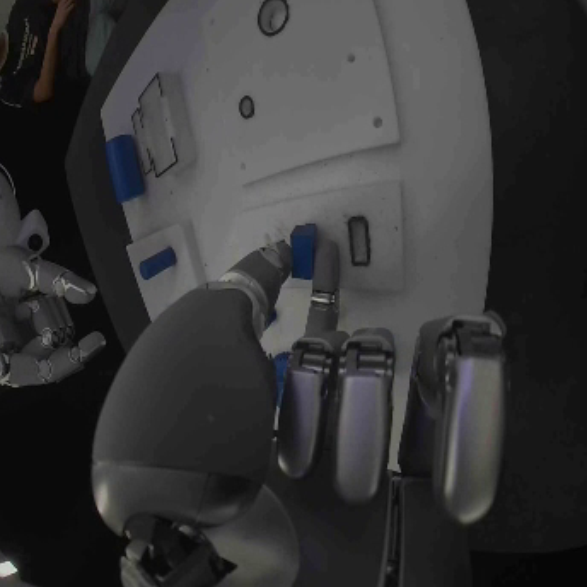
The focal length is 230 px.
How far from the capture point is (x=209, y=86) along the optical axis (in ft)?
0.470

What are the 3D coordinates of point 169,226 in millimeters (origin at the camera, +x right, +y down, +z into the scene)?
(-133, -60, 223)

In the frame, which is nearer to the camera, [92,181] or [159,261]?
[159,261]

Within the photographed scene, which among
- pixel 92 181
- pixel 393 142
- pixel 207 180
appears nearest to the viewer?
pixel 393 142

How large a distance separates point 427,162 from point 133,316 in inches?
18.68

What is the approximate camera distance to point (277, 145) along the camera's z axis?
13.3cm

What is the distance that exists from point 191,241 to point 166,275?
0.059m

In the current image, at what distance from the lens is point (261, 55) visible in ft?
0.372

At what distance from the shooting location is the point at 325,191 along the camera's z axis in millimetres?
136

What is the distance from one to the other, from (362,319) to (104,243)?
45.9 cm

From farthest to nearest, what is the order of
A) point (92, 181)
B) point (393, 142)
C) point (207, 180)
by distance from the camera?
point (92, 181) → point (207, 180) → point (393, 142)

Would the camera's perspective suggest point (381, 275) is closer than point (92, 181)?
Yes

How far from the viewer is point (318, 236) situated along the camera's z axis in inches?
5.61

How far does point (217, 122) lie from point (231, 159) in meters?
0.027

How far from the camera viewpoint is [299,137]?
12.5cm

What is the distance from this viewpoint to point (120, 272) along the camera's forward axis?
1.136 feet

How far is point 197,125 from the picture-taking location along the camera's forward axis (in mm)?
161

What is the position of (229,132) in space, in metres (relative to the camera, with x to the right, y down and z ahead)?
(-0.043, -0.092, 0.144)

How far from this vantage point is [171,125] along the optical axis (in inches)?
5.95

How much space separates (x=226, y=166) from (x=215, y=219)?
0.040 metres

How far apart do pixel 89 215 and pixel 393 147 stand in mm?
539

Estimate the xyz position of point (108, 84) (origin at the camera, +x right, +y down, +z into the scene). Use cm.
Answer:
(-24.4, -23.6, 20.1)

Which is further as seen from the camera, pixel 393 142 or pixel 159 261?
pixel 159 261
